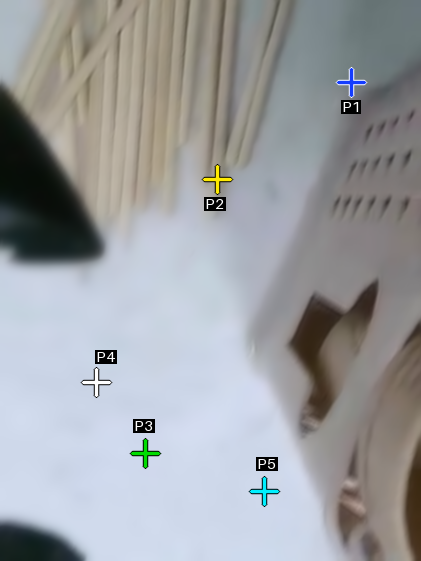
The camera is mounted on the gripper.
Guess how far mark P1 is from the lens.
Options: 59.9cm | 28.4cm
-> 28.4cm
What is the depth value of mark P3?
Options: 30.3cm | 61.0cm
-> 30.3cm
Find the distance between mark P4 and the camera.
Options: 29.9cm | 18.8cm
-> 29.9cm
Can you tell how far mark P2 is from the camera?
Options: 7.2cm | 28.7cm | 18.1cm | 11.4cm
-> 28.7cm
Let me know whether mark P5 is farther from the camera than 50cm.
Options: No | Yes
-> No
